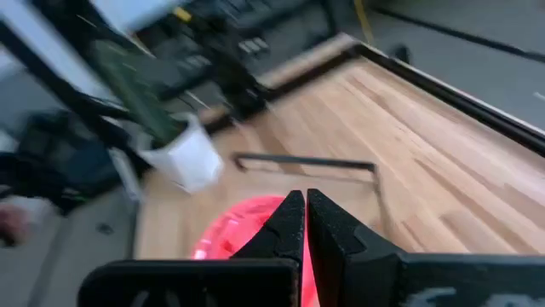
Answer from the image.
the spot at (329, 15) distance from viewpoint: 2806 millimetres.
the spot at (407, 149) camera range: 517 millimetres.
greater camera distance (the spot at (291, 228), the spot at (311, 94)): The spot at (311, 94).
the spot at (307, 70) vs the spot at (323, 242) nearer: The spot at (323, 242).
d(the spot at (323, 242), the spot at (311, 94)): 726 millimetres.
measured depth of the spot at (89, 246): 2050 millimetres.
